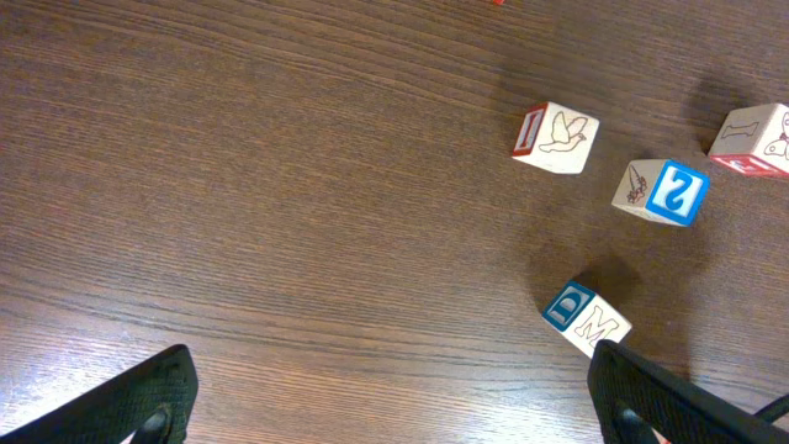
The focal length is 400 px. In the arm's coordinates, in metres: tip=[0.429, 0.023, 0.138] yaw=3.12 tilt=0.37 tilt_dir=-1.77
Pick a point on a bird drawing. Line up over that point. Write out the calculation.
Bird drawing: pixel (565, 135)
Spot straight below the gripper: (376, 256)
Error right in the picture ~ 0.098 m
Error up in the picture ~ 0.070 m
Picture right, in the arm's axes = (cos(yaw), sin(yaw)) = (cos(3.12), sin(3.12)) = (-1.000, 0.022)
Picture up, in the arm's axes = (-sin(yaw), cos(yaw)) = (-0.022, -1.000)
Move = error right * picture right + error up * picture up = 0.098 * (-1.000, 0.022) + 0.070 * (-0.022, -1.000) = (-0.100, -0.068) m
Target = tip + move = (0.429, 0.023) + (-0.100, -0.068) = (0.329, -0.045) m
Length of the move = sqrt((-0.100)**2 + (-0.068)**2) = 0.121 m
Lined up before the move (within 0.02 m)? 0.121 >= 0.02, so no
